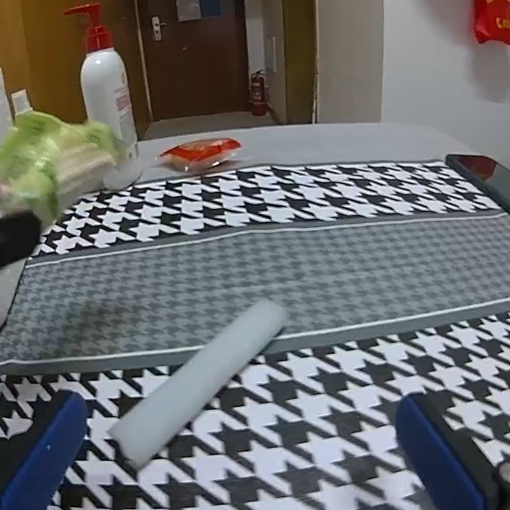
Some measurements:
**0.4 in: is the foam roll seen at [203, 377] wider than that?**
yes

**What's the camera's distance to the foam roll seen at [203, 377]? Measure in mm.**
164

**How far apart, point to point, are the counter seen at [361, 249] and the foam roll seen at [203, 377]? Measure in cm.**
15

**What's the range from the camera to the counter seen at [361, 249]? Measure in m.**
0.25

